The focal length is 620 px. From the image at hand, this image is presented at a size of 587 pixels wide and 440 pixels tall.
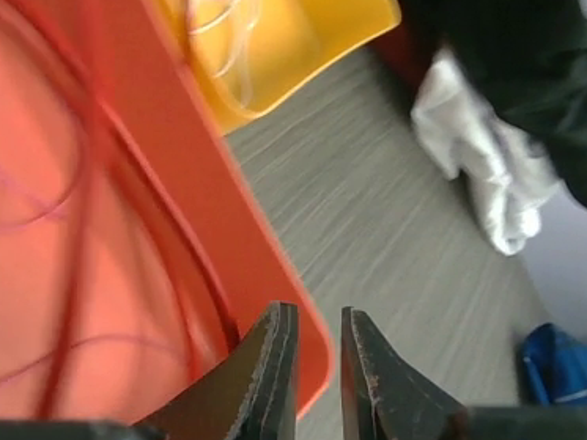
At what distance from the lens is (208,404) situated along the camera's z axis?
8.3 centimetres

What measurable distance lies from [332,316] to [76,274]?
148mm

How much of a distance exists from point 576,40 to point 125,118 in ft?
0.890

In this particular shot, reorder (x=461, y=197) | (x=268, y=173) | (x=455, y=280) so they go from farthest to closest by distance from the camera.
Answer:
(x=461, y=197) > (x=455, y=280) > (x=268, y=173)

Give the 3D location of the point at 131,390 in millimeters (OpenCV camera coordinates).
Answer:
(-59, 62, 227)

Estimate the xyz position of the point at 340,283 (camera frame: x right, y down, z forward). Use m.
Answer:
(0.027, 0.036, 0.344)

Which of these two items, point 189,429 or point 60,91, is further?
point 60,91

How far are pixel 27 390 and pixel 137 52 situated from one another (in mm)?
118

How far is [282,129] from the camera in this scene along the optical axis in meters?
0.345

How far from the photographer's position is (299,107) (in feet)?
1.197

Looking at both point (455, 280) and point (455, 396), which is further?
point (455, 280)

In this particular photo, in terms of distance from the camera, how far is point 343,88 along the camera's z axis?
41.0 cm

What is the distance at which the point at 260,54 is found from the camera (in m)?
0.346

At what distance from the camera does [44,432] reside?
0.034 meters

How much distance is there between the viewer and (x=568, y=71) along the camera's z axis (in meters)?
0.372

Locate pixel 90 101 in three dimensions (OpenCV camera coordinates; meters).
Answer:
(-0.076, -0.044, 0.237)

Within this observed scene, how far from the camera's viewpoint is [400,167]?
0.438 meters

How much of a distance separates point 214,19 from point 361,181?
133 mm

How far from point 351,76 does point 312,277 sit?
0.162 meters

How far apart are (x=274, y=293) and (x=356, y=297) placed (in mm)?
134

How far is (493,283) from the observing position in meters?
0.503

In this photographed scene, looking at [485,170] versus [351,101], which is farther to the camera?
[485,170]

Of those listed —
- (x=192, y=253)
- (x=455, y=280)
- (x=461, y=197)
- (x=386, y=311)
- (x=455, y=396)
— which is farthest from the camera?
(x=461, y=197)
